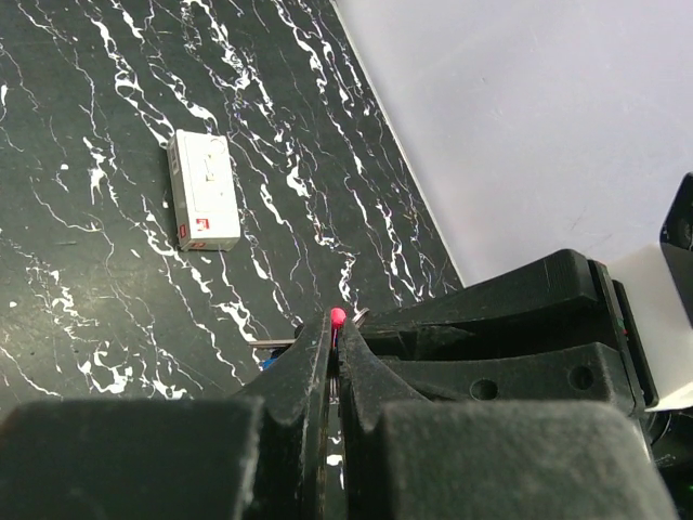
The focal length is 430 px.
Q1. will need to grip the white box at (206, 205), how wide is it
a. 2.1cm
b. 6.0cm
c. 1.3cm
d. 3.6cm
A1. b

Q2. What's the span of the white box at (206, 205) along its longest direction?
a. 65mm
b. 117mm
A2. b

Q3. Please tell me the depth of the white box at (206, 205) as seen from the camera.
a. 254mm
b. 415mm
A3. b

